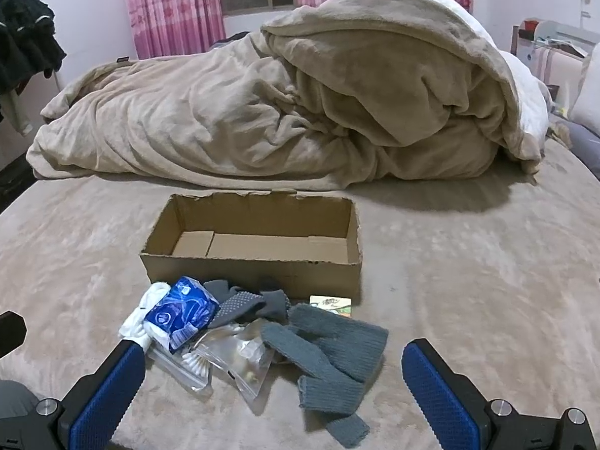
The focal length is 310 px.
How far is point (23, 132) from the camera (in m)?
1.258
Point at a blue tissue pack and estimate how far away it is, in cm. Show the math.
Position in the image: (186, 308)
Edge pixels: (163, 331), (206, 289)
Size in pixels = sqrt((206 - 163)**2 + (331 - 289)**2) = 60 px
Actual size ~ 6.1 cm
Distance from the camera = focal length * actual size / size in pixels = 310 * 6.1 / 60 = 31.5 cm
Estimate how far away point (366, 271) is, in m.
0.388
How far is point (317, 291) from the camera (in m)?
0.344
